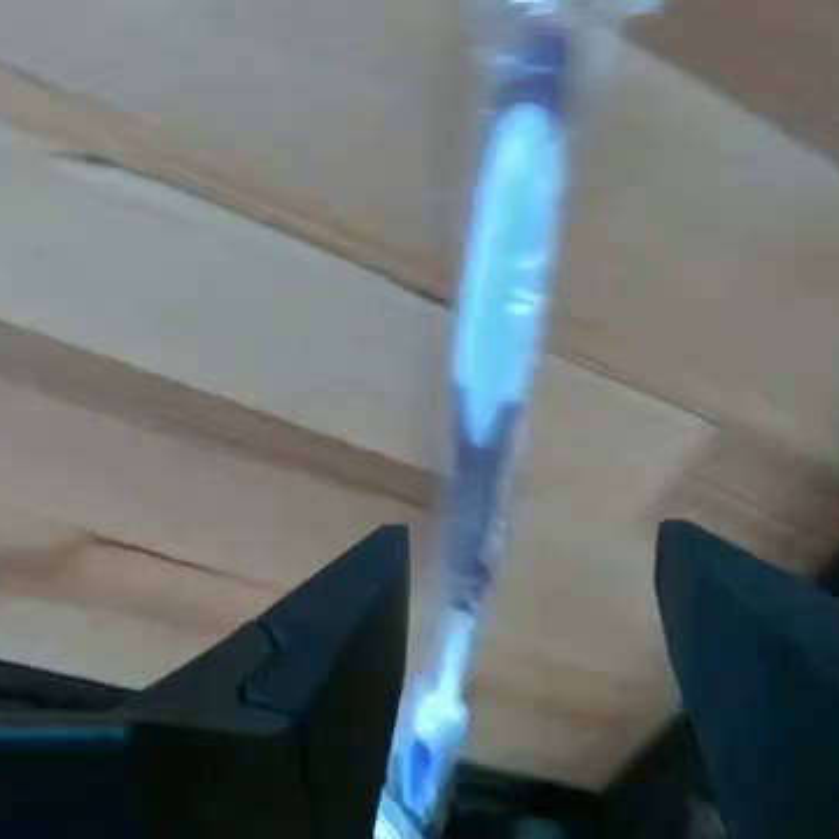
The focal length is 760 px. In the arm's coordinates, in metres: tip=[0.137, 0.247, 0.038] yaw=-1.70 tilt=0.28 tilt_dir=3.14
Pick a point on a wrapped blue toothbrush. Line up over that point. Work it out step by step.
Wrapped blue toothbrush: pixel (495, 350)
Going straight down, the gripper lands at: (525, 396)
Offset right in the picture: about -0.005 m
Offset up in the picture: about 0.010 m
Picture right, in the arm's axes = (cos(yaw), sin(yaw)) = (cos(-1.70), sin(-1.70)) = (-0.129, -0.992)
Picture up, in the arm's axes = (-sin(yaw), cos(yaw)) = (0.992, -0.129)
Move = offset right * picture right + offset up * picture up = -0.005 * (-0.129, -0.992) + 0.010 * (0.992, -0.129) = (0.011, 0.004) m
New position = tip + move = (0.137, 0.247) + (0.011, 0.004) = (0.148, 0.251) m
Distance to move = sqrt(0.011^2 + 0.004^2) = 0.012 m
Already lined up (within 0.02 m)? 0.012 < 0.02, so yes
